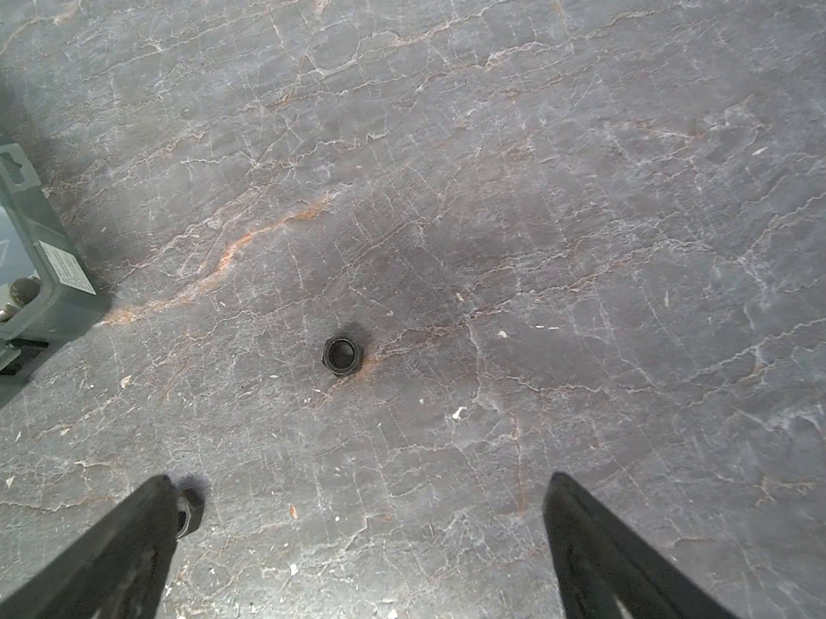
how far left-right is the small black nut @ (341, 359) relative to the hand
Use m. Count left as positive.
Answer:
0.008
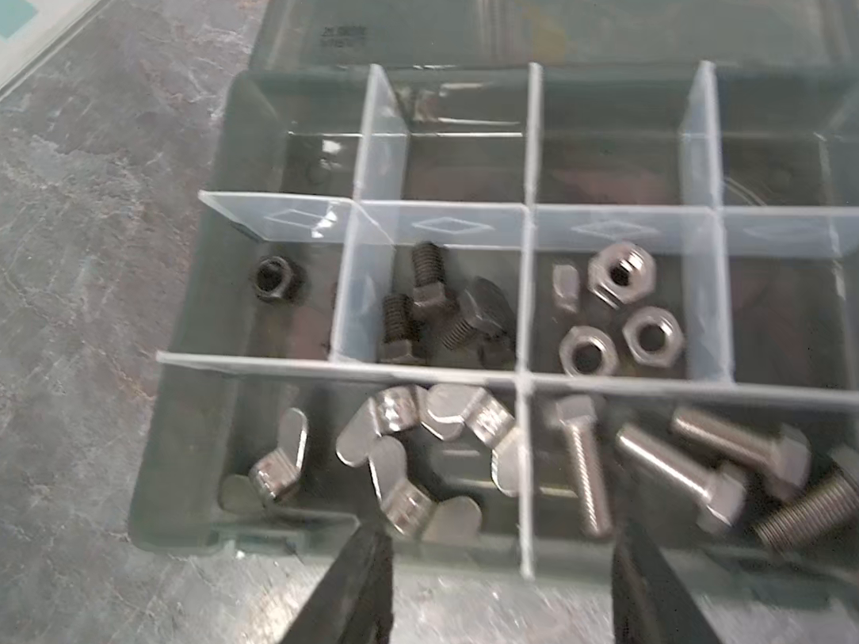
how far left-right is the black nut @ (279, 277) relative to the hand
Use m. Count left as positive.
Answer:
0.111
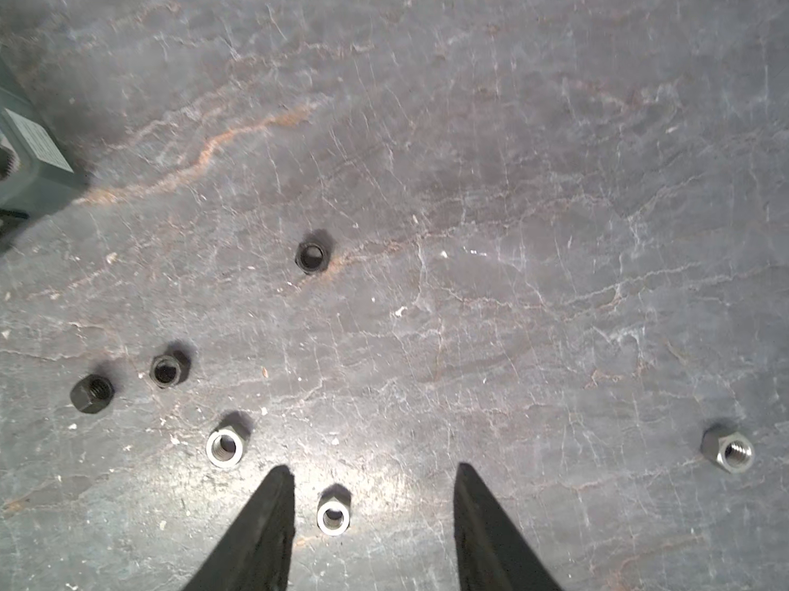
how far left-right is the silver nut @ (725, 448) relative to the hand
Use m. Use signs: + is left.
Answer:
-0.236
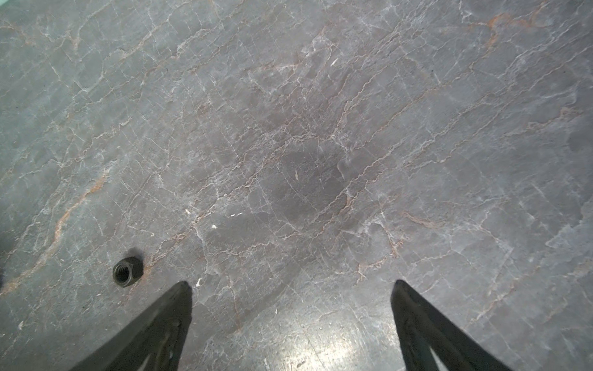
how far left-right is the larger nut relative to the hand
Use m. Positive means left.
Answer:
0.149
